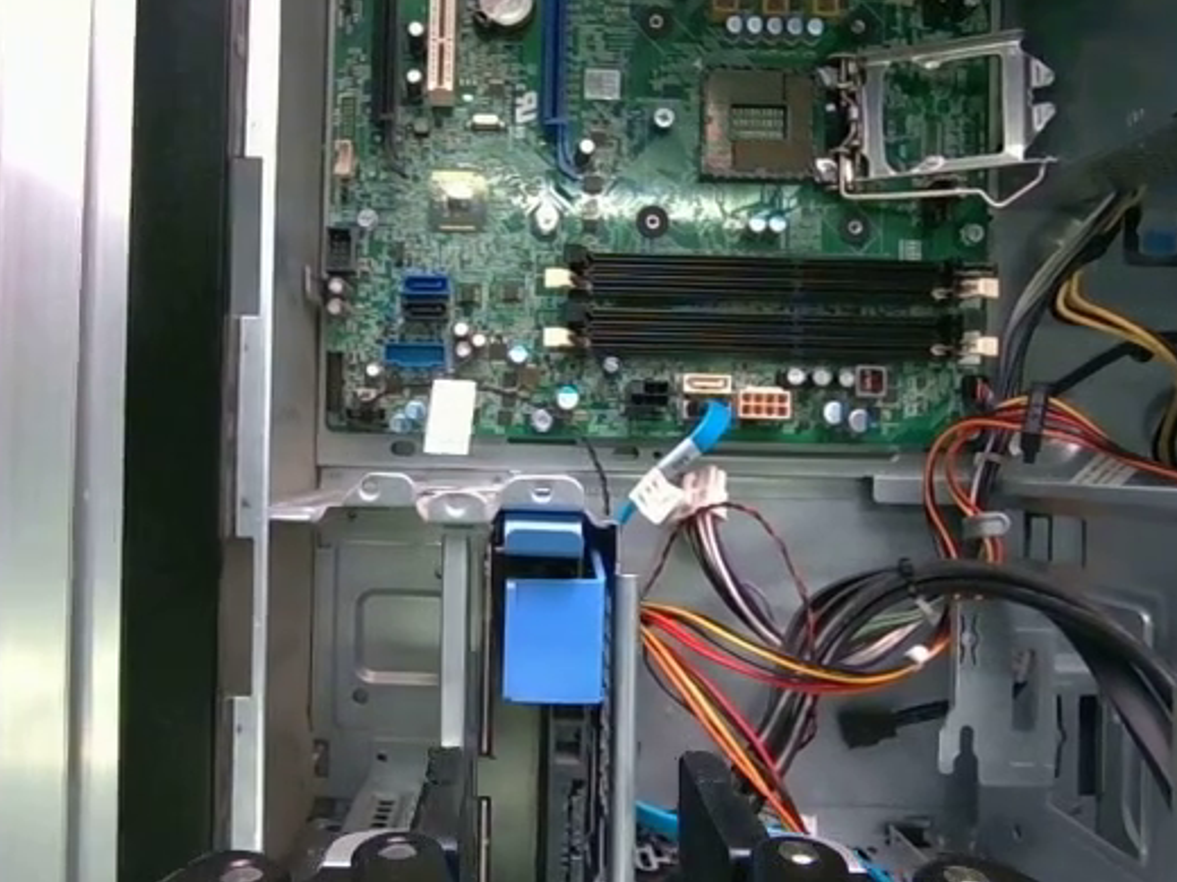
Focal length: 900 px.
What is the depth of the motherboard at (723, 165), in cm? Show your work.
Actual size ≈ 22.1 cm
Opposite edges: (329, 158), (945, 169)
Size in pixels = √((945 - 329)² + (169 - 158)²) = 616 px
Depth = focal length · actual size / size in pixels = 900 · 22.1 / 616 = 32.3 cm
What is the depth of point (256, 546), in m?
0.179
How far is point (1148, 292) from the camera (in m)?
0.340
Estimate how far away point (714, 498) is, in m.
0.326
